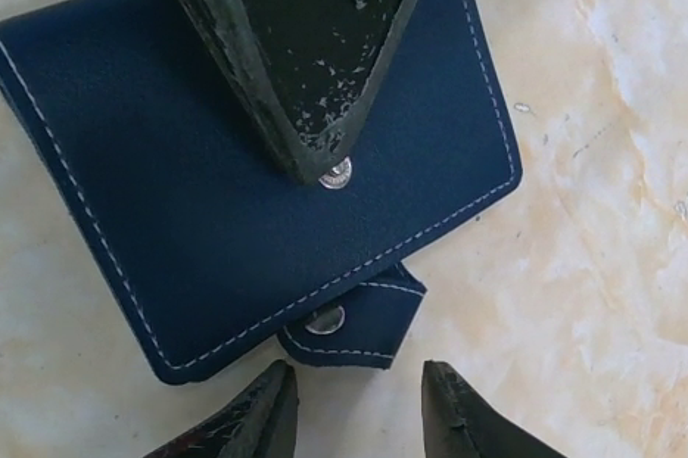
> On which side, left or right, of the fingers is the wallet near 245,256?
Left
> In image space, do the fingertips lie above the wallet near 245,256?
No
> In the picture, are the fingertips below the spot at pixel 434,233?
Yes
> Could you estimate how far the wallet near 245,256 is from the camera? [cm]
12.9 cm
